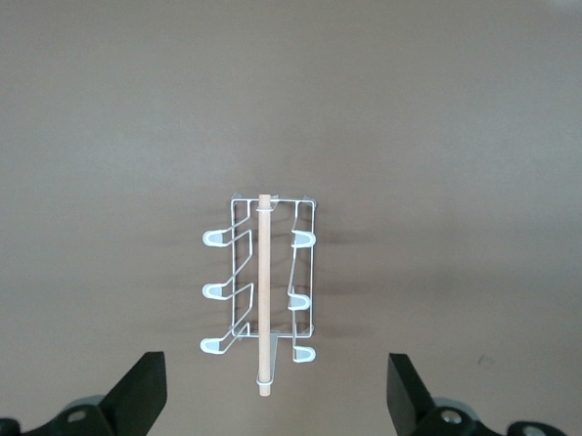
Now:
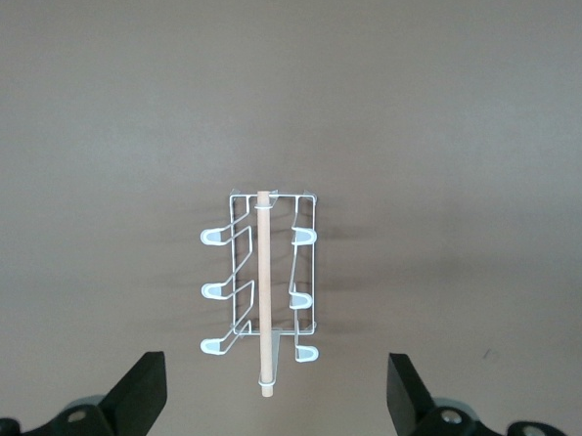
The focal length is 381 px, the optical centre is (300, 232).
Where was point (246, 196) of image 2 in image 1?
[248, 201]
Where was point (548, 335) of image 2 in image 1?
[541, 342]
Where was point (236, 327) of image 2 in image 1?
[234, 328]
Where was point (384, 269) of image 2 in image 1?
[381, 274]
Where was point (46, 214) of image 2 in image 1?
[51, 215]
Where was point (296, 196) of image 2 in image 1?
[296, 202]
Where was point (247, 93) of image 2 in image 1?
[251, 101]
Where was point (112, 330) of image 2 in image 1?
[113, 330]
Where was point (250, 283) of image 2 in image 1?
[250, 285]
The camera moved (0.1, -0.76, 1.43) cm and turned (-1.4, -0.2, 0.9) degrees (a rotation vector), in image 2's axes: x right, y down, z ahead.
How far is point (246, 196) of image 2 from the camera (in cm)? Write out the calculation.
Match in image 1: (248, 201)
Lens distortion: small
Without the rotation = (248, 201) rotated by (1.4, 0.2, -0.9) degrees = (249, 192)
Parallax in y = 192 - 196 = -4 px, too small to triangulate
Estimated depth ~ 59.9 cm
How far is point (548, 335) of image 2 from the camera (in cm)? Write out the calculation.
Match in image 1: (541, 342)
Lens distortion: small
Without the rotation = (541, 342) rotated by (1.4, 0.2, -0.9) degrees = (543, 328)
Parallax in y = 328 - 335 = -7 px, too small to triangulate
Estimated depth ~ 64.1 cm
